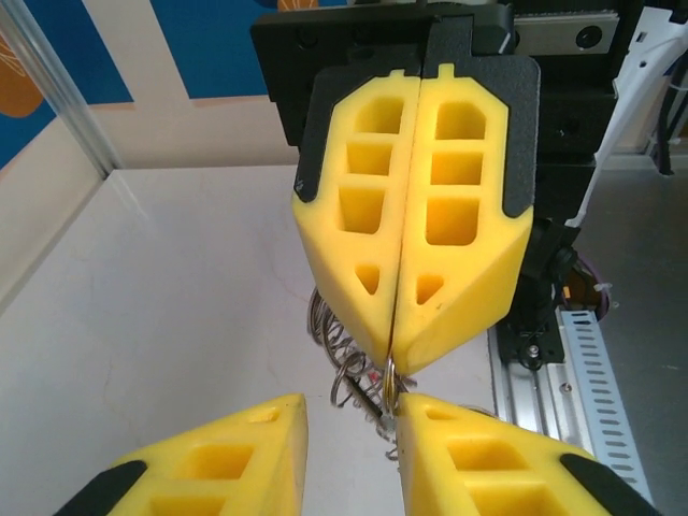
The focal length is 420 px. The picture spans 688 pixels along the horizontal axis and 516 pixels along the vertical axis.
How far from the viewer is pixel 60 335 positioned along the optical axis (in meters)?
0.595

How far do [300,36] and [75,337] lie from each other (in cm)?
62.3

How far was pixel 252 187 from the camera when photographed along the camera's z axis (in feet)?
2.517

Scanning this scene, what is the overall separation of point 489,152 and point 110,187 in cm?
89.3

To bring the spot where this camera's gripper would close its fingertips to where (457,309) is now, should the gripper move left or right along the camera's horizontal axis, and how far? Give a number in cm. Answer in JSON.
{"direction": "right", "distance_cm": 2.0}

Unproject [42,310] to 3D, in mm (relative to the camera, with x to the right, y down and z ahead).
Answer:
(-457, 80, 632)

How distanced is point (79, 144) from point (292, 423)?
93.6 cm

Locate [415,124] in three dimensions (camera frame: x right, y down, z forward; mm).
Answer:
(16, -30, 94)

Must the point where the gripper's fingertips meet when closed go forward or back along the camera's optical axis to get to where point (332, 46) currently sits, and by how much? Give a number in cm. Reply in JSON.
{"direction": "forward", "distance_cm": 2.5}

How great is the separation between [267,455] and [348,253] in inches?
1.59

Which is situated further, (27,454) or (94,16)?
(94,16)

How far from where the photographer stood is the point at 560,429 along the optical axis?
43.3cm

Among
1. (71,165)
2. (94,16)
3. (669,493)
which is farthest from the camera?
(71,165)

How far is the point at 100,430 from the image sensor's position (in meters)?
0.494

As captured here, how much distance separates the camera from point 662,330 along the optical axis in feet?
1.615

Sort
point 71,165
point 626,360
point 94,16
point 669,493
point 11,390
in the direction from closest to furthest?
1. point 669,493
2. point 626,360
3. point 11,390
4. point 94,16
5. point 71,165

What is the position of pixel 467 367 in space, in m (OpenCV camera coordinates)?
(0.143, 0.128, 0.492)

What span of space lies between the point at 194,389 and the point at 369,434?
8.68 inches

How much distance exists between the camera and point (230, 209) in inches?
28.84

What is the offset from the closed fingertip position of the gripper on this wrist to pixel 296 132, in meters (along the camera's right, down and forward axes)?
(-0.018, -0.077, 0.049)

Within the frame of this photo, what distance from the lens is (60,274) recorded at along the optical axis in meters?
0.677

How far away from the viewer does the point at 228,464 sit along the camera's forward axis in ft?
0.238

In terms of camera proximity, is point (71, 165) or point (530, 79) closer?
point (530, 79)

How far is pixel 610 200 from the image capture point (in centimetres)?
64.1

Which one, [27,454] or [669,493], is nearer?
[669,493]

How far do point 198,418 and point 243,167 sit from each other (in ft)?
1.587

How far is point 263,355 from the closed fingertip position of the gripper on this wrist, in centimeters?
46.2
